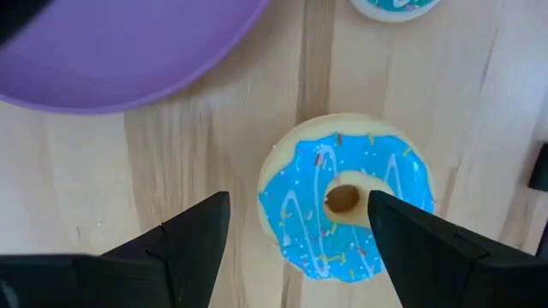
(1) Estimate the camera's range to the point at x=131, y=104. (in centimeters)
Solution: 11.5
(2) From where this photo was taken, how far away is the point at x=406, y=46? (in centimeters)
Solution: 13.0
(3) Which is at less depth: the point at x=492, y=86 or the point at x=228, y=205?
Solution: point at x=228, y=205
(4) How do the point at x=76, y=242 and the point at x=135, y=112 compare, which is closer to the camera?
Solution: point at x=135, y=112
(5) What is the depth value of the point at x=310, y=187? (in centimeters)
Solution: 11.6
